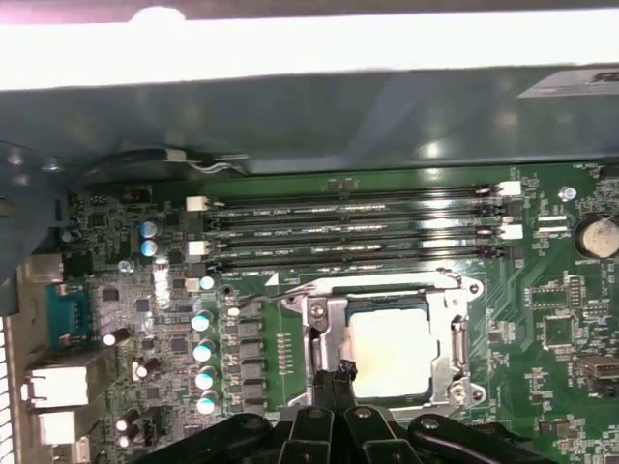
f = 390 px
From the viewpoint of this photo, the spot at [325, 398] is thirteen centimetres away.
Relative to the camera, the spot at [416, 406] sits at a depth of twenty centimetres.
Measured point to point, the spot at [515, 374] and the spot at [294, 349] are twelve centimetres apart.
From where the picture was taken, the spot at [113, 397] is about twenty centimetres away.
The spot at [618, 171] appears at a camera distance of twenty centimetres.
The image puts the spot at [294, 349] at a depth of twenty centimetres.
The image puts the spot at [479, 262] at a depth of twenty centimetres.
